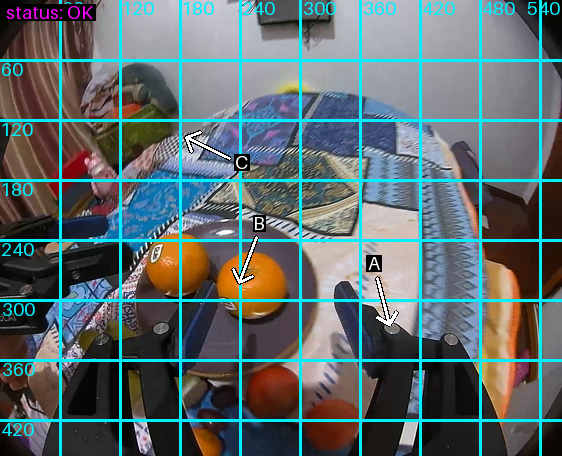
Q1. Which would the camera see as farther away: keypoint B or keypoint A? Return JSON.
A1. {"answer": "keypoint B"}

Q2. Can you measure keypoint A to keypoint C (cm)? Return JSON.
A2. {"answer_cm": 96.0}

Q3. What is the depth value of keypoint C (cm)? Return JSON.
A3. {"answer_cm": 81.0}

